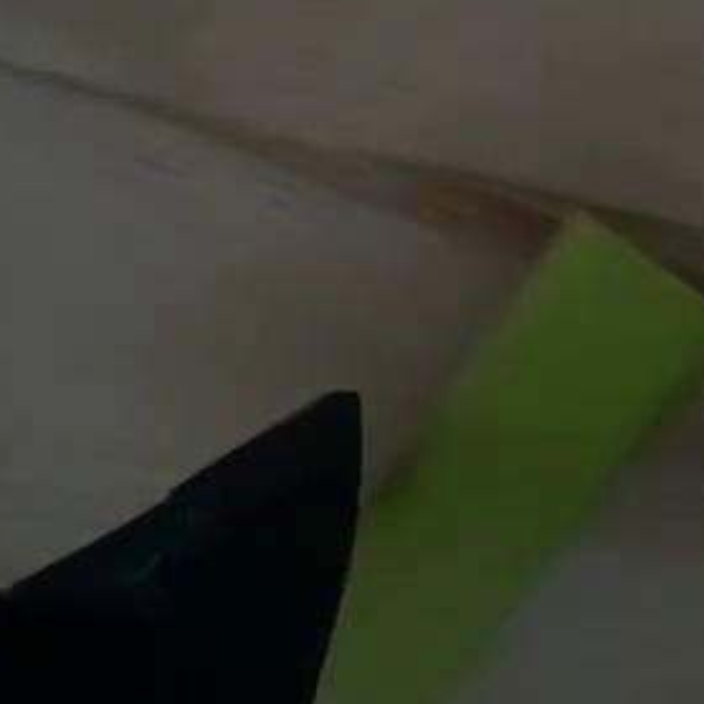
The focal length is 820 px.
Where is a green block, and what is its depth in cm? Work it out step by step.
Location: (596, 358)
Opposite edges: (427, 442), (566, 543)
Apparent size = sqrt((566 - 427)^2 + (543 - 442)^2) = 172 px
Real size ≈ 2.4 cm
Distance = focal length * real size / apparent size = 820 * 2.4 / 172 = 11.4 cm
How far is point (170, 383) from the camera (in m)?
0.126
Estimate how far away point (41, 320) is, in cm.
12.7
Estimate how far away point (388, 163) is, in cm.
11.8
